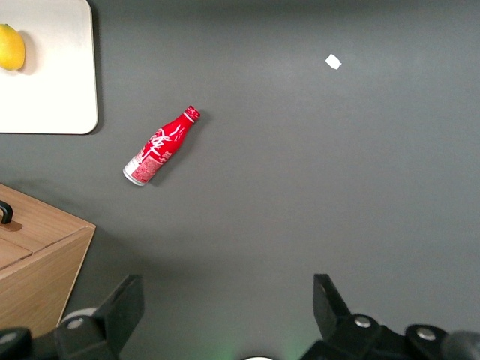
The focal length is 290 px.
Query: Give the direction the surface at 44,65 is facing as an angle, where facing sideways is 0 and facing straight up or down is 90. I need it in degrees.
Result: 90
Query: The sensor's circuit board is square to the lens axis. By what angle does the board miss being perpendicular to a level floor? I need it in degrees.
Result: 81
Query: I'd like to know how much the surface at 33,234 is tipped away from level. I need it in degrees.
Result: 84
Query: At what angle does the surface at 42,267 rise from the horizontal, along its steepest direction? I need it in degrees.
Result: 85
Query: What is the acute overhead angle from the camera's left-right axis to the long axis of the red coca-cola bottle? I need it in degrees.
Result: 45
